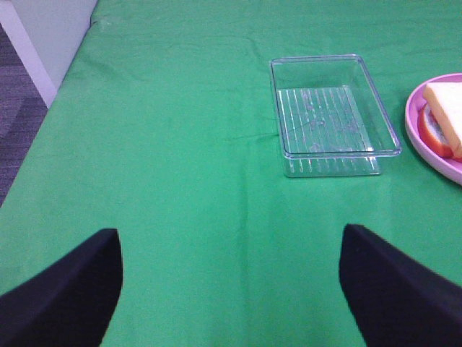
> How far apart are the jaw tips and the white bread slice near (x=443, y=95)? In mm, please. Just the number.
444
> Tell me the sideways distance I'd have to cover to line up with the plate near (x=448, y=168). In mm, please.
right 258
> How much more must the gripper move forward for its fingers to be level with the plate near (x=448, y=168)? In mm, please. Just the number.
280
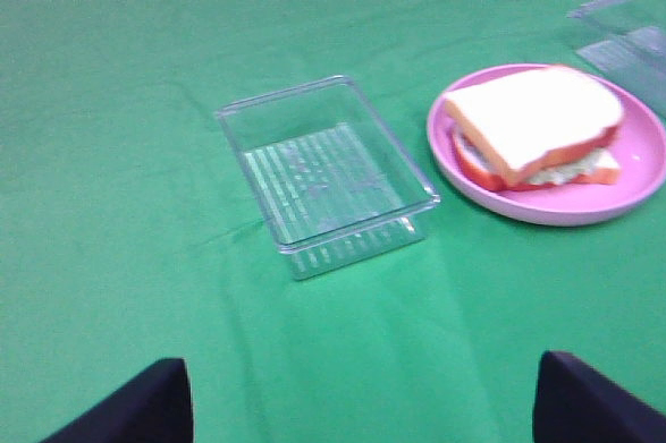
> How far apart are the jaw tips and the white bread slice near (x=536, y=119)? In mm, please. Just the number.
426
